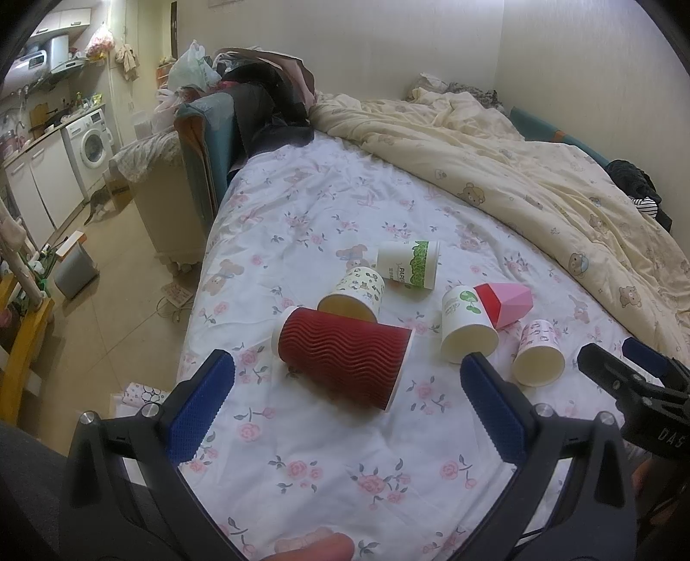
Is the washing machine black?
No, it's white.

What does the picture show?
A gripper's view of paper cups scattered on a floral bed sheet in a cluttered home.

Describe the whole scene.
Several paper cups, one of them red and ribbed, lie on a bed with a white floral sheet, near a pink faceted object. A cream bear-print duvet is bunched along the far side of the bed, and a kitchen area with a white washing machine is at the left. Black gripper jaws with blue pads reach in from the bottom of the view.

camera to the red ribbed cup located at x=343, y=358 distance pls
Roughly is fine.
22 cm

